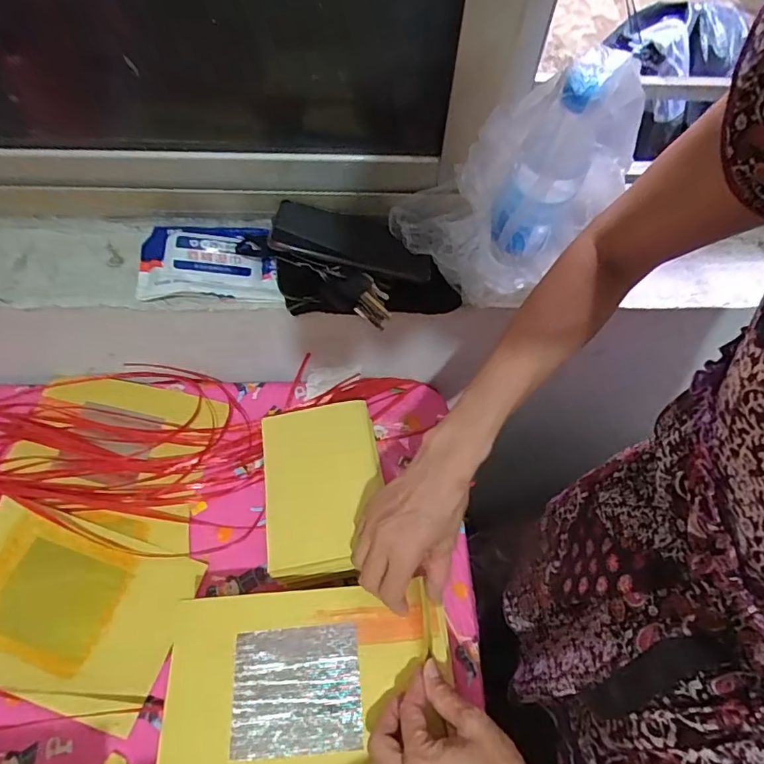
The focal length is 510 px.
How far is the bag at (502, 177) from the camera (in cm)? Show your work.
Edges: (436, 265), (639, 62)
Actual span ≈ 27.2 cm
Apparent span = √((639 − 436)² + (265 − 62)²) = 287 px
Depth = focal length × actual span ÷ apparent span = 510 × 27.2 ÷ 287 = 48.3 cm
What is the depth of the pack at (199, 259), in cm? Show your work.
Edges: (139, 264), (275, 265)
Actual span ≈ 14.9 cm
Apparent span = √((275 − 139)² + (265 − 264)²) = 136 px
Depth = focal length × actual span ÷ apparent span = 510 × 14.9 ÷ 136 = 55.9 cm
